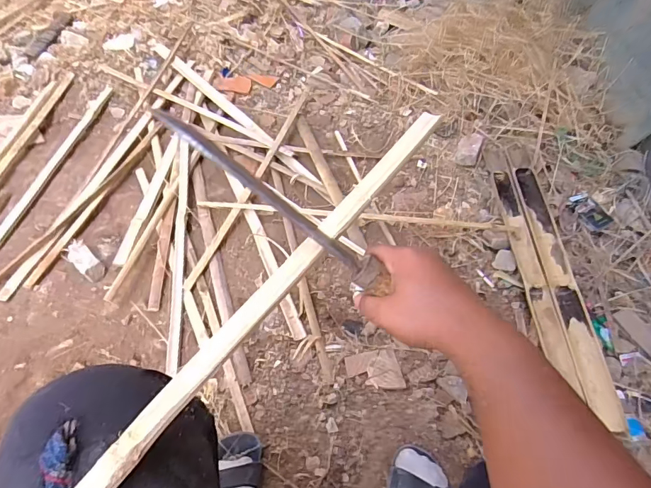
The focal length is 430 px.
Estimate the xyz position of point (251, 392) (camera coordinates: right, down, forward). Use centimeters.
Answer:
(-13.3, 27.4, 80.3)

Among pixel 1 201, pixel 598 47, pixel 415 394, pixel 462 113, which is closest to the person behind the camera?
pixel 415 394

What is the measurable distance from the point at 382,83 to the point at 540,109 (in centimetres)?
50.6

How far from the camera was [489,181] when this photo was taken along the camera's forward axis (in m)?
1.123

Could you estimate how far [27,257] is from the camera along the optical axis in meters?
0.988

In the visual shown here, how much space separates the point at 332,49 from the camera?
1495mm

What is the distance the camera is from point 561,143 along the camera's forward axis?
1.189m

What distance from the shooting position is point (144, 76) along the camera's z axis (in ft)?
4.728

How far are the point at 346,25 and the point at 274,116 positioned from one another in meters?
0.517

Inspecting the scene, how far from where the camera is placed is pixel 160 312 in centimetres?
90.8

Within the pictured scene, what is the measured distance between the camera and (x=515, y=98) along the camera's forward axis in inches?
52.05

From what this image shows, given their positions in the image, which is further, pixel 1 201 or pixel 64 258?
pixel 1 201

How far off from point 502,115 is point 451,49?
287 millimetres

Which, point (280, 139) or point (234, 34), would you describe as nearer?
point (280, 139)

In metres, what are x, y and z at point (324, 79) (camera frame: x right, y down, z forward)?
(0.001, -0.546, 1.430)

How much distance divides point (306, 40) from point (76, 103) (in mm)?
752

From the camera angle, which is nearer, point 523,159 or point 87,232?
point 87,232

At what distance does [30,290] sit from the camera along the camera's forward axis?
94.2 cm

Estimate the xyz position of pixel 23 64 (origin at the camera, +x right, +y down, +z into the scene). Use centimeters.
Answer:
(-95.1, -57.0, 143.8)

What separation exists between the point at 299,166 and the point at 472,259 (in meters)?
0.513

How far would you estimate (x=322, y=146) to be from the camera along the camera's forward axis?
1.254 m

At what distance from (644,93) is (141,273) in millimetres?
1499

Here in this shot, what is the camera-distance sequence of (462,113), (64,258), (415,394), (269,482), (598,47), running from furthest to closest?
1. (598,47)
2. (462,113)
3. (64,258)
4. (415,394)
5. (269,482)
